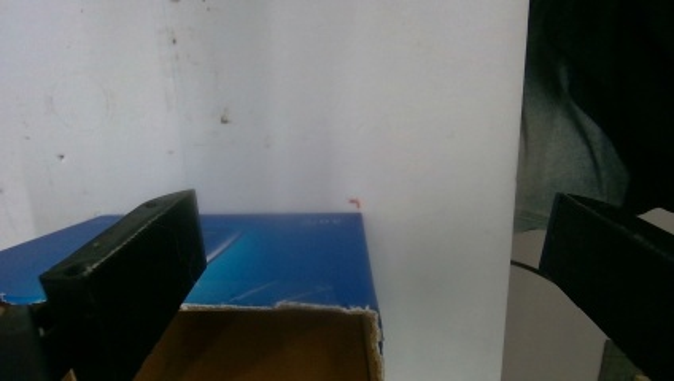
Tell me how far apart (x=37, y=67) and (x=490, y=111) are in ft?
1.28

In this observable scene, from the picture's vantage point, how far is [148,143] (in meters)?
0.30

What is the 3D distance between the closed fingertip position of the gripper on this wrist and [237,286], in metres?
0.10

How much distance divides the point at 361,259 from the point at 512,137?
0.611 ft

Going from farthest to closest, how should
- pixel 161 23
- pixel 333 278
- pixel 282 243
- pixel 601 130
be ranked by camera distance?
pixel 601 130 → pixel 161 23 → pixel 282 243 → pixel 333 278

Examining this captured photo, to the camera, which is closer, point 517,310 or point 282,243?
point 282,243

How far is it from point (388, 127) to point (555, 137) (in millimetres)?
220

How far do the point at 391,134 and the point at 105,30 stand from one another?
0.26 metres

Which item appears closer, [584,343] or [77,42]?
[77,42]

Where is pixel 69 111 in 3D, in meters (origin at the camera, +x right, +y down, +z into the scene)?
(-0.236, -0.070, 0.301)

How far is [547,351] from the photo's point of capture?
40.73 inches

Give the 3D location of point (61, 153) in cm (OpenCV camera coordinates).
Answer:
(-24.9, -3.4, 30.9)

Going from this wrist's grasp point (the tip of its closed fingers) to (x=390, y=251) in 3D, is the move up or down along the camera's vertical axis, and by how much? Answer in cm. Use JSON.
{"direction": "down", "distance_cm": 5.0}

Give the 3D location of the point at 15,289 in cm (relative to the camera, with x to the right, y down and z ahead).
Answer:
(-16.7, 5.1, 17.8)

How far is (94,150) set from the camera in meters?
0.31

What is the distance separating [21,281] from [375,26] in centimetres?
29.2

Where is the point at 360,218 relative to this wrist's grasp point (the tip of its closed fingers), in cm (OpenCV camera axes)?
(1.0, 1.6, 18.6)

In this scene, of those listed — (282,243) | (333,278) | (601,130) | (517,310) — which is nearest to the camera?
(333,278)

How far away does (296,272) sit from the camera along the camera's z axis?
194 millimetres

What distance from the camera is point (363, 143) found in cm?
30.3

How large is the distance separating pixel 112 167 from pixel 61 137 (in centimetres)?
5.1

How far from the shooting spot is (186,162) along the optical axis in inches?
12.14

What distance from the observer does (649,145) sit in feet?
1.10

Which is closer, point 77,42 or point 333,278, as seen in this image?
point 333,278

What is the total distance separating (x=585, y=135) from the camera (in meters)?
0.37

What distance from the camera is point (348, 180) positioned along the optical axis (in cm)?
31.0

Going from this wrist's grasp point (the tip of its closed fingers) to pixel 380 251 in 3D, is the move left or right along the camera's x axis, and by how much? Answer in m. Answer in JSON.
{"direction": "right", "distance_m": 0.031}
